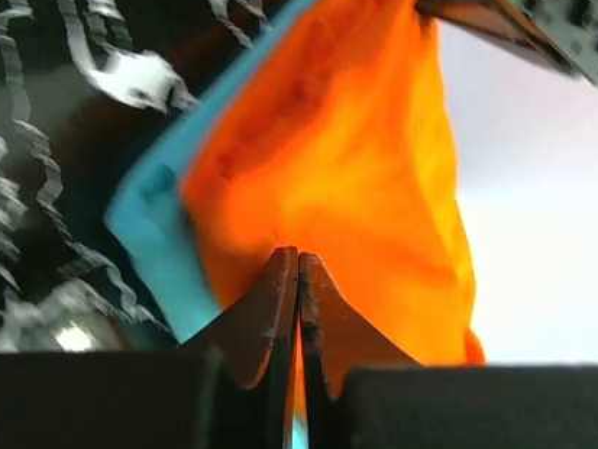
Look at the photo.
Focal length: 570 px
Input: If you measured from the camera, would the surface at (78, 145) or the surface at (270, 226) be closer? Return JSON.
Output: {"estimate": "surface at (78, 145)"}
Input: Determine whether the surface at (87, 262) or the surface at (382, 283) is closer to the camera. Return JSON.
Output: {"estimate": "surface at (87, 262)"}
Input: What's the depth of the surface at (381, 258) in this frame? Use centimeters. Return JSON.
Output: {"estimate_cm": 20.7}
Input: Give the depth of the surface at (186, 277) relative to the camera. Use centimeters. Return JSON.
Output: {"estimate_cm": 14.6}
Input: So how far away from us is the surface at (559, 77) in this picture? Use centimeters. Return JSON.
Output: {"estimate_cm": 36.4}
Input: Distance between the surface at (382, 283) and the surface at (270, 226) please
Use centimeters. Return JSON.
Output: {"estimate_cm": 6.9}
